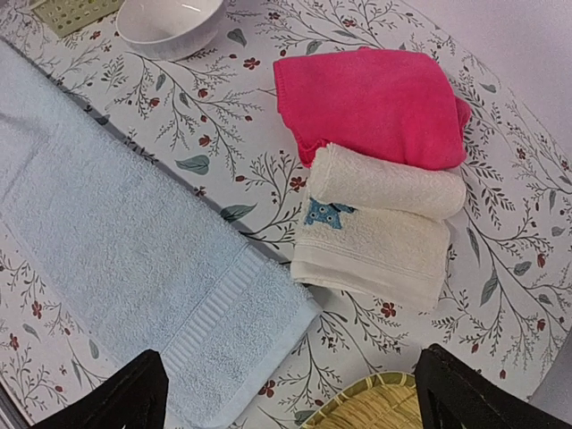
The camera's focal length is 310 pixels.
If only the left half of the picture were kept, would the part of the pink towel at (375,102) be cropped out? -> Yes.
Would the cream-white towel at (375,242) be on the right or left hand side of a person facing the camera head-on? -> Left.
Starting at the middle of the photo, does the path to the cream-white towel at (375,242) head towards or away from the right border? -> Towards.
